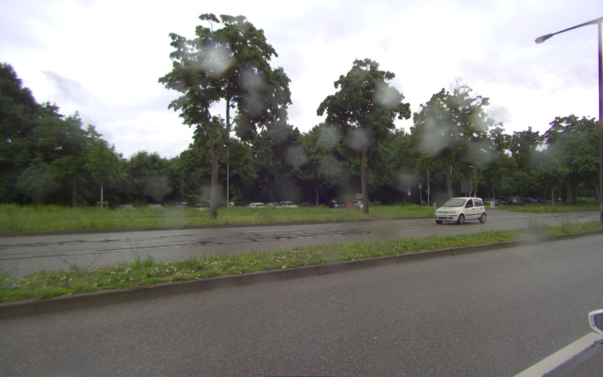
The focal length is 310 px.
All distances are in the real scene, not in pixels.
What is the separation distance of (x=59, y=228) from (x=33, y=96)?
2949 centimetres

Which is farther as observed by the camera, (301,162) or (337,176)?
(337,176)

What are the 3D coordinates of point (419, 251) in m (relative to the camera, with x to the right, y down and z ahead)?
(2.68, 1.35, 7.16)

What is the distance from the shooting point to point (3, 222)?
12.9 meters

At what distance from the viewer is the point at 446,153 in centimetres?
2846

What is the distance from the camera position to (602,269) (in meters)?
6.39

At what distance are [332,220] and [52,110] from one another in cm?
3436

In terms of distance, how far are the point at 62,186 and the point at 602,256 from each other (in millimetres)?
40831

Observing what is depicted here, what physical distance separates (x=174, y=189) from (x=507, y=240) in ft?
123

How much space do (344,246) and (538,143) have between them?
6732 centimetres

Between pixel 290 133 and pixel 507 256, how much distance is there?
3984 cm

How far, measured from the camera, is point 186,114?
18.5 metres

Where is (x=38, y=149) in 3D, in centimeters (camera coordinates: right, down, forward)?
(-2640, -394, 3071)

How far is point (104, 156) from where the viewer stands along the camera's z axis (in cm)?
2341

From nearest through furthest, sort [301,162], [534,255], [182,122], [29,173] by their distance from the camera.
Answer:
[534,255]
[182,122]
[29,173]
[301,162]

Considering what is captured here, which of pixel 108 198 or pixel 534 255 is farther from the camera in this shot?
pixel 108 198

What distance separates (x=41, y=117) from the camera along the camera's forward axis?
29245 millimetres

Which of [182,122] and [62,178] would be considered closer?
[182,122]

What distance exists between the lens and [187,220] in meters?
16.4

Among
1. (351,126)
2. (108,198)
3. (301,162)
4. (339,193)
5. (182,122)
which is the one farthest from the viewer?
(339,193)

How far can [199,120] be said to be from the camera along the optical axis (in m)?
18.8

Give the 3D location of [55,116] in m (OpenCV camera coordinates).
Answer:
(-23.83, -6.83, 29.63)

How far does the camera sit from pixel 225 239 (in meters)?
10.5
